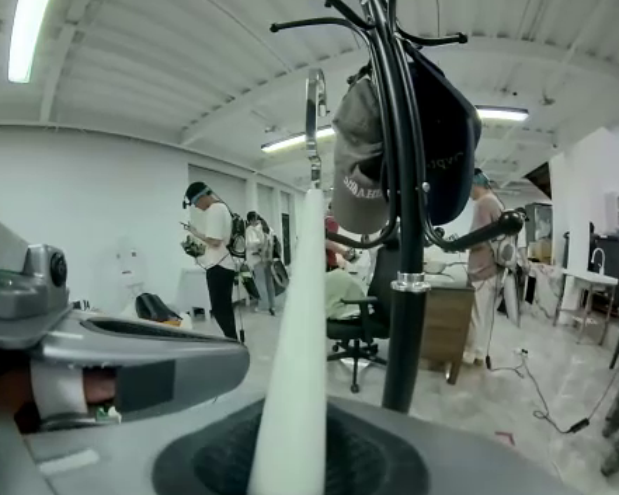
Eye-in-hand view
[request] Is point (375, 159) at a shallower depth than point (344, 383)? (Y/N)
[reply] Y
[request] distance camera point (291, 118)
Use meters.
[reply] 3.01 m
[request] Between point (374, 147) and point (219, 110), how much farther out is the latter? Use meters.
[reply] 2.17 m
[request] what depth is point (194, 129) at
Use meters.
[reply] 2.75 m
